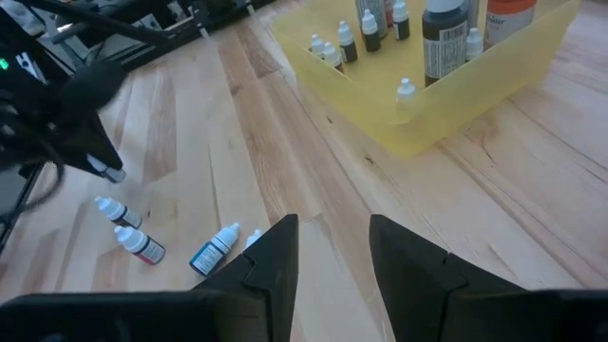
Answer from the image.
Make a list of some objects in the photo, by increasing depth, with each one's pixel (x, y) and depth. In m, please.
1. yellow plastic bin: [365, 93]; 0.239 m
2. brown bottle: [445, 22]; 0.245 m

